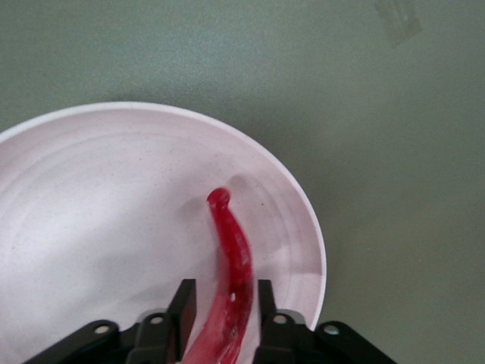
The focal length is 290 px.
How far are the pincers' tips from the red chili pepper in cm? Answer: Measured from the fingertips, the red chili pepper is 2.5 centimeters away.
